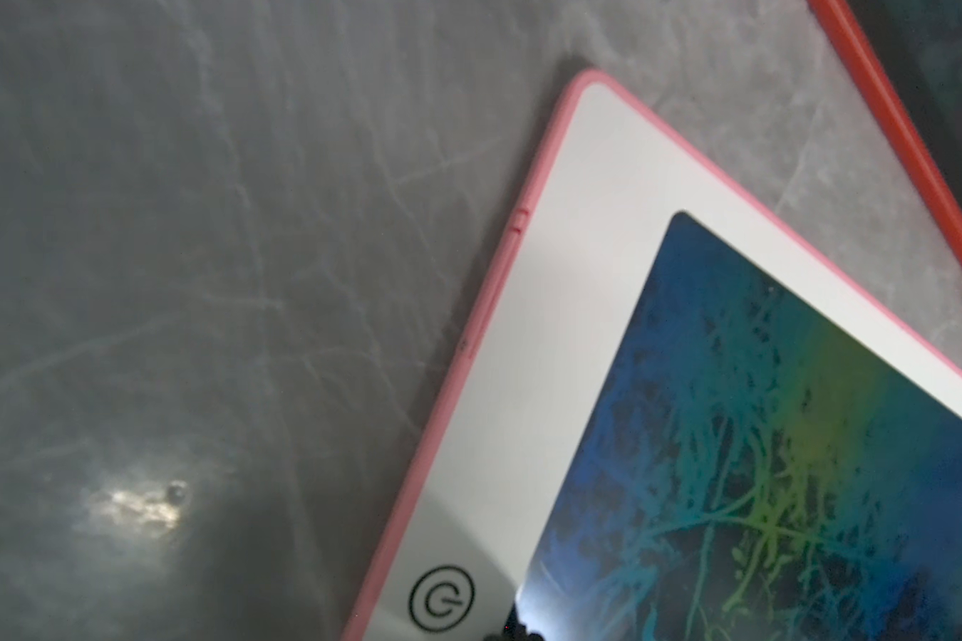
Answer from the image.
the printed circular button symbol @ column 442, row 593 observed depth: 3 in
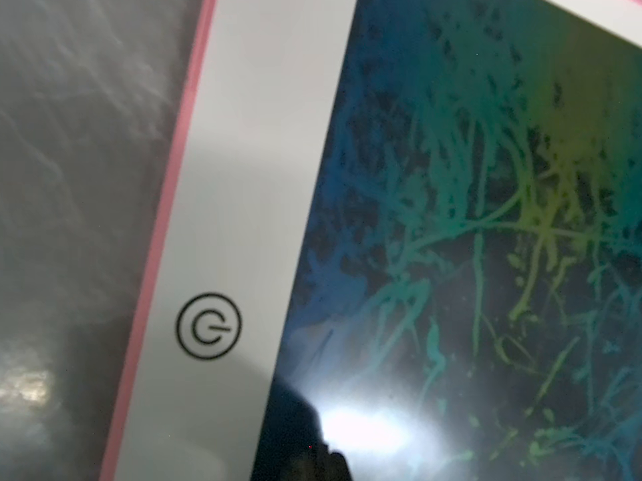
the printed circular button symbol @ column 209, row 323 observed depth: 4 in
